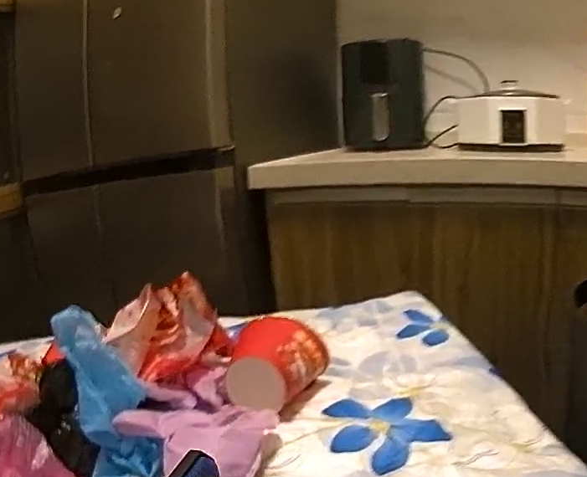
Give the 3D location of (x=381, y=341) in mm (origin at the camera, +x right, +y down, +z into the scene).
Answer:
(95, 112, 543)

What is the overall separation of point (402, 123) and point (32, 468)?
117.7 centimetres

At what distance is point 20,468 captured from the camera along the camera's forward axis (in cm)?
24.3

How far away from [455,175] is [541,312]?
323mm

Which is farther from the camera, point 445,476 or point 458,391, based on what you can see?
point 458,391

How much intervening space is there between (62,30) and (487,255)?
114.0cm

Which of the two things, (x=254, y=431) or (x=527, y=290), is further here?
(x=527, y=290)

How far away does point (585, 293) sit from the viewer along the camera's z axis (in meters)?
0.418

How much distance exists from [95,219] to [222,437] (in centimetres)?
99.1

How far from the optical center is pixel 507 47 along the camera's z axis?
4.292ft

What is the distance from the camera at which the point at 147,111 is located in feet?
3.411

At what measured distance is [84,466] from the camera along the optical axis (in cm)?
32.2

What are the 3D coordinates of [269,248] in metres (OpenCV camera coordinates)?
(-0.056, 0.021, 1.169)

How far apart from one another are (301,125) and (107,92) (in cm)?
51.8

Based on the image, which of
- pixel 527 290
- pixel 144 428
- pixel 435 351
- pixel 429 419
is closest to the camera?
pixel 144 428

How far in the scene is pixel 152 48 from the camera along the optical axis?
1003mm

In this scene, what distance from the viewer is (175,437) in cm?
31.7

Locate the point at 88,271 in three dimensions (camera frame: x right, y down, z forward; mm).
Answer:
(-531, 66, 1232)

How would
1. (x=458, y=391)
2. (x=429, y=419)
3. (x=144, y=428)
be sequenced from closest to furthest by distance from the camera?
(x=144, y=428) < (x=429, y=419) < (x=458, y=391)

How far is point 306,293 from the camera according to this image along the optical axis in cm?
112.9

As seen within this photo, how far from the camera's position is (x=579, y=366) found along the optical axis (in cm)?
34.6

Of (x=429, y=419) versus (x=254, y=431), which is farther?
(x=429, y=419)

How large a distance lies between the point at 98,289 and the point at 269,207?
19.44 inches
